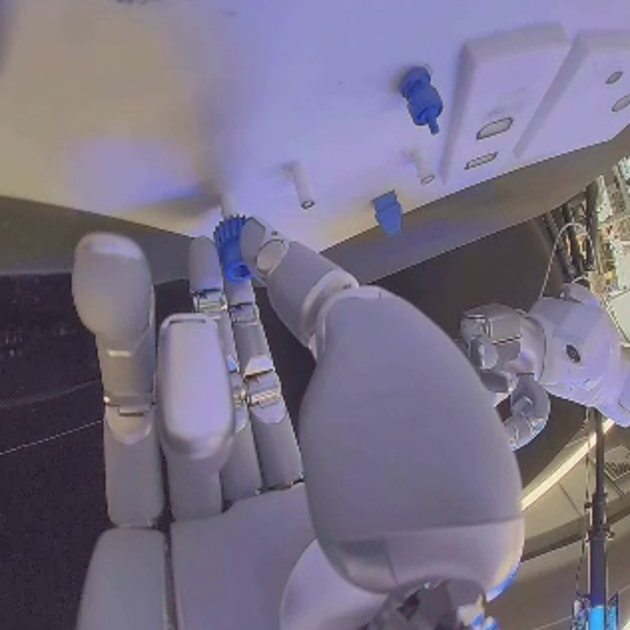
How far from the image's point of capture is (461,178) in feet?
0.62

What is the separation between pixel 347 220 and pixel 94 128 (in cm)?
19.5

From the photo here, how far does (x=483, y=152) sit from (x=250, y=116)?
14.8 cm

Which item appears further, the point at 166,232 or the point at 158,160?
the point at 166,232

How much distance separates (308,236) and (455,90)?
0.15 metres

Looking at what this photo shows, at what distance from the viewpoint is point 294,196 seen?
0.16 metres

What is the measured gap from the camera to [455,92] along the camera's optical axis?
0.335 feet

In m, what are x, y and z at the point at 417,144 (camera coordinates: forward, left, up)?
(0.141, -0.061, 0.081)

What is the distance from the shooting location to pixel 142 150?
82mm

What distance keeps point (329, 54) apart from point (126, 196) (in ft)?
0.32

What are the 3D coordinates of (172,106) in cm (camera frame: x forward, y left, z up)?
(7.2, 4.7, 5.6)

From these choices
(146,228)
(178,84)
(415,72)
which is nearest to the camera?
(178,84)

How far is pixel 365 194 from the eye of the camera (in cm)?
18.9

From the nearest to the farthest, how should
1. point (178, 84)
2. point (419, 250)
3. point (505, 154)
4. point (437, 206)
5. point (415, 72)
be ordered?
1. point (178, 84)
2. point (415, 72)
3. point (505, 154)
4. point (437, 206)
5. point (419, 250)

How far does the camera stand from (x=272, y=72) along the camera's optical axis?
0.07 meters

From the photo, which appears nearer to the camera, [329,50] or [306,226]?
[329,50]

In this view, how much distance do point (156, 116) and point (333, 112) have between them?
2.74 inches

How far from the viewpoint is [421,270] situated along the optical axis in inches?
26.23

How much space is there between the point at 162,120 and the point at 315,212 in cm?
12.9

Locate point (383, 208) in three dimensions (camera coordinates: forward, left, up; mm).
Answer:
(193, -52, 64)

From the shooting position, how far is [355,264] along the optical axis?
41.7 cm

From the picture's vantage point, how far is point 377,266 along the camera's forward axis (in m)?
0.51

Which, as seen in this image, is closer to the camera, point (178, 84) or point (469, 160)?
point (178, 84)
